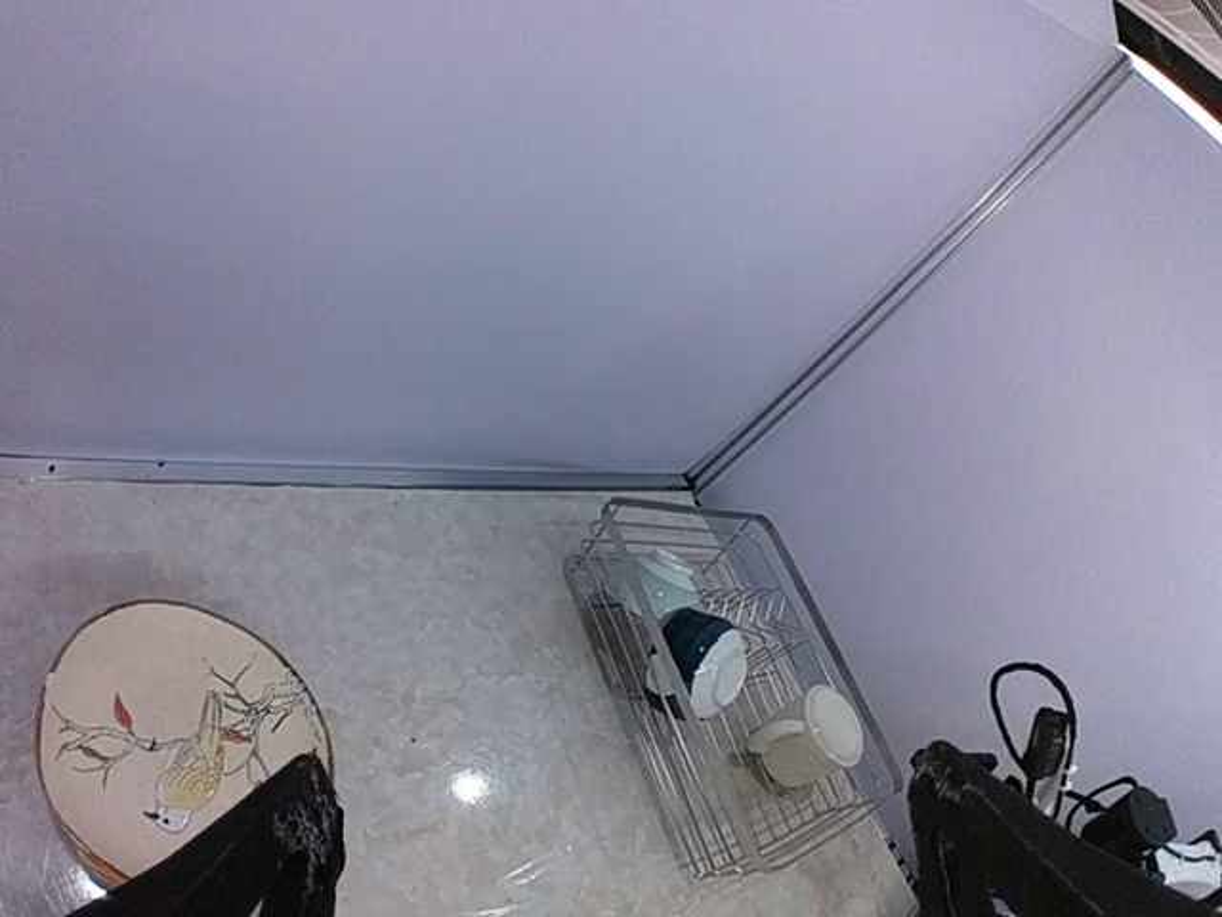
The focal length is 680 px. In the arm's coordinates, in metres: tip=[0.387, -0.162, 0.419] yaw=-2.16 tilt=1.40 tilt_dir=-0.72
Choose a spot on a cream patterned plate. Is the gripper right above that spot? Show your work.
Cream patterned plate: pixel (172, 711)
Spot straight below the gripper: below the picture
Error right in the picture ≈ -0.084 m
Error up in the picture ≈ 0.128 m
Picture right, in the arm's axes = (cos(yaw), sin(yaw)) = (cos(-2.16), sin(-2.16)) = (-0.556, -0.831)
Picture up, in the arm's axes = (-sin(yaw), cos(yaw)) = (0.831, -0.556)
Move = error right · picture right + error up · picture up = -0.084 · (-0.556, -0.831) + 0.128 · (0.831, -0.556) = (0.153, -0.001) m
Target = tip + move = (0.387, -0.162) + (0.153, -0.001) = (0.540, -0.163) m
Distance to move = √(0.153² + (-0.001)²) = 0.153 m
Lined up (within 0.02 m)? 0.153 ≥ 0.02, so no
